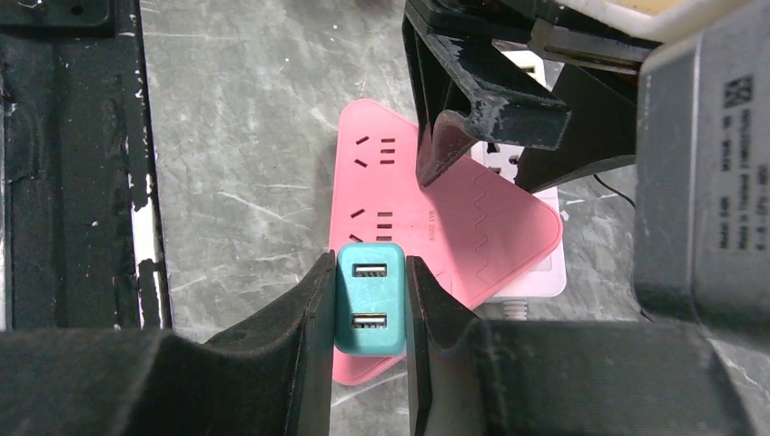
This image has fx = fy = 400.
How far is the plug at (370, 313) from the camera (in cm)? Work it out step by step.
Actual span ~ 3.9 cm
Endpoints: (370, 243), (370, 355)
Apparent span = 355 - 243 = 112 px
Depth = focal length * actual span / apparent span = 400 * 3.9 / 112 = 13.9 cm
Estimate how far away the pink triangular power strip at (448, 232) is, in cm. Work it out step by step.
Actual span ~ 10.9 cm
Endpoints: (336, 164), (519, 275)
Apparent span = sqrt((519 - 336)**2 + (275 - 164)**2) = 214 px
Depth = focal length * actual span / apparent span = 400 * 10.9 / 214 = 20.4 cm
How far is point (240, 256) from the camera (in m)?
0.213
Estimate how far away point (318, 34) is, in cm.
26.5
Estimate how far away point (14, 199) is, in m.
0.188
